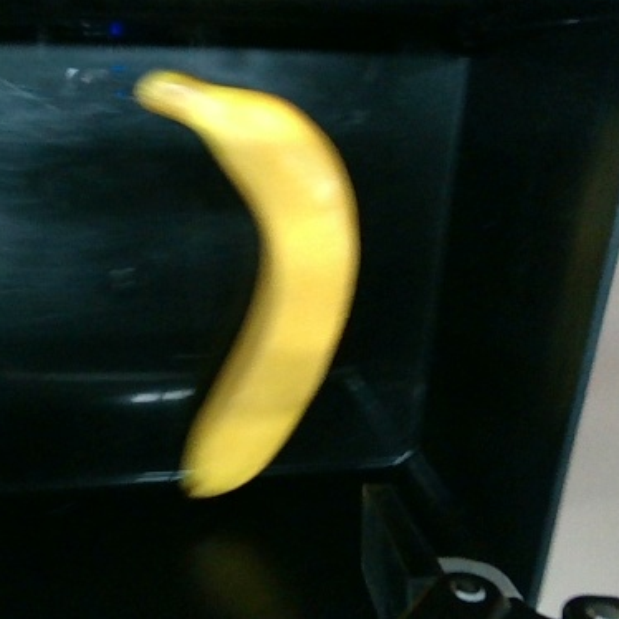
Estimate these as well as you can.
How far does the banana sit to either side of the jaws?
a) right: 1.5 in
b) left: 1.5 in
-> a
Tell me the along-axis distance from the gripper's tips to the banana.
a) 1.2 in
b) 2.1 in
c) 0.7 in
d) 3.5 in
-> d
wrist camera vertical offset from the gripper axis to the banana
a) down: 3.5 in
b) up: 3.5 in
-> b
